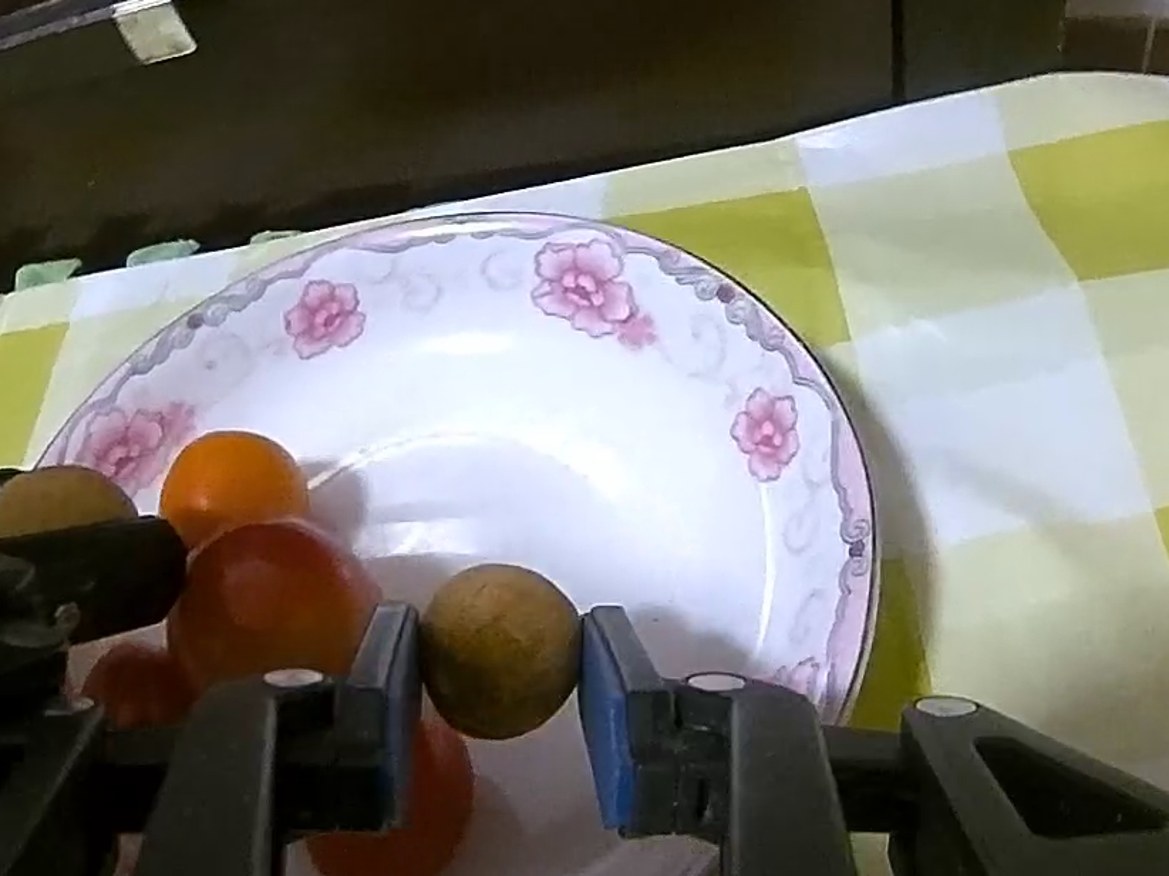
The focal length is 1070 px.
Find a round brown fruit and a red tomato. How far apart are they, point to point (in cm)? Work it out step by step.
Round brown fruit: at (498, 639), depth ~ 13.7 cm
Red tomato: at (278, 593), depth ~ 18.0 cm
Gap in the image plane ~ 3.8 cm
Depth gap = 18.0 - 13.7 = 4.3 cm
Straight-line distance = sqrt(gap in the image plane**2 + depth gap**2) = sqrt(3.8**2 + 4.3**2) = 5.7 cm
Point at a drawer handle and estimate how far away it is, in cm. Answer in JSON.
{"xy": [88, 36], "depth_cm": 26.1}
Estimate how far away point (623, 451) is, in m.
0.226
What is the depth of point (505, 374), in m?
0.246
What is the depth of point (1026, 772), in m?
0.078
